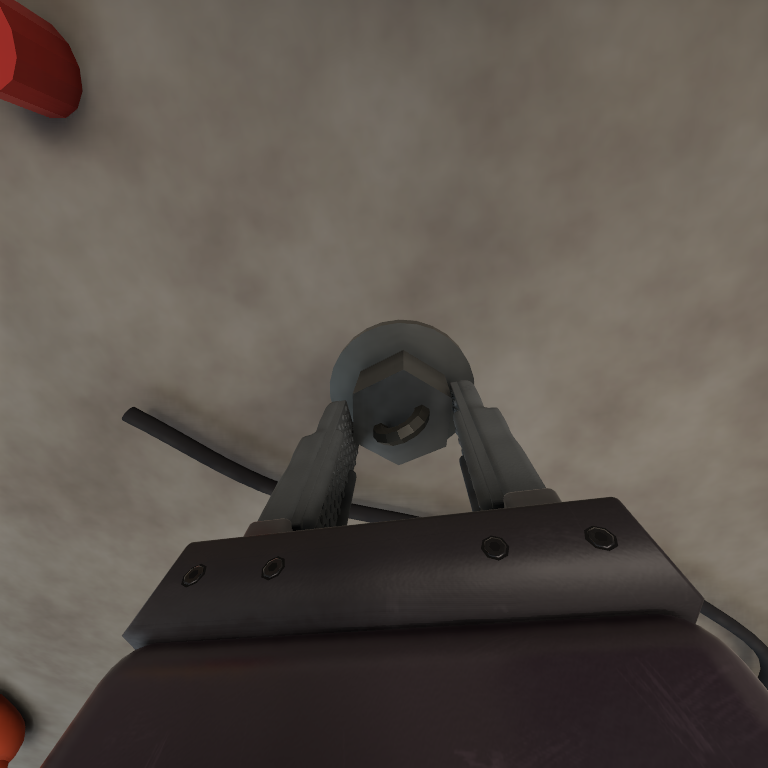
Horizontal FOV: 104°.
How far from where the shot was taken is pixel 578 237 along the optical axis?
0.292 metres

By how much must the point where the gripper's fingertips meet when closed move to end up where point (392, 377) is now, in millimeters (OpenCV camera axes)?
(-5, -19, -21)

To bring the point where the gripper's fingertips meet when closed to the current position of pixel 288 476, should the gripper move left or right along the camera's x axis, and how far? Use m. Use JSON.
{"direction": "left", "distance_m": 0.042}

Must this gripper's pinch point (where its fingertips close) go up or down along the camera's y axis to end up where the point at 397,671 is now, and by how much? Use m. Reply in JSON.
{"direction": "down", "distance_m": 0.023}

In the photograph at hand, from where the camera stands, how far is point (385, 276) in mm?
316

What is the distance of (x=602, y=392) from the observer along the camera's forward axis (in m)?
0.355

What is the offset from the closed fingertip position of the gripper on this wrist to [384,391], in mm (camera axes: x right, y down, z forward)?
(-9, -12, -18)

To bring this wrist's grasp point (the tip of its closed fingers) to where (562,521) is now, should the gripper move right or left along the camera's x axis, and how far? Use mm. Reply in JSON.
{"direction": "right", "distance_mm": 24}

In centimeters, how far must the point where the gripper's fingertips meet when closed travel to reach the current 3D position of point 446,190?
24.2

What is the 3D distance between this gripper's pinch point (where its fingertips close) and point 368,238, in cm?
22.3

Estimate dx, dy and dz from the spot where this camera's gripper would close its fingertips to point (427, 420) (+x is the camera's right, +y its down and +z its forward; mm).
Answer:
(10, 0, -19)

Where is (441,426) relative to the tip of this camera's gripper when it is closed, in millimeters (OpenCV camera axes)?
(18, 4, -12)

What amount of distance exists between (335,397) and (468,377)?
0.074 m

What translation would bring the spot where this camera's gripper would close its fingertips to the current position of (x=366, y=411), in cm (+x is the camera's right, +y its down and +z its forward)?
(-1.7, -0.3, -1.3)

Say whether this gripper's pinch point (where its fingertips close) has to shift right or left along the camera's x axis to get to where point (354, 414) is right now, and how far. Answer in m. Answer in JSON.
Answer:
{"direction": "left", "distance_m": 0.023}

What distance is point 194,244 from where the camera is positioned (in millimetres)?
314

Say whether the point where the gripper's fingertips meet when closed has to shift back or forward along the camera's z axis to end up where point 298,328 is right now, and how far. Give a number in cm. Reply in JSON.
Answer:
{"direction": "forward", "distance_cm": 19.2}

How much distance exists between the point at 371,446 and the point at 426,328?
65mm

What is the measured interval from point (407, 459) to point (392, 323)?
0.225 ft

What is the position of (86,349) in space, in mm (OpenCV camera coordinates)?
(-368, -43, 370)
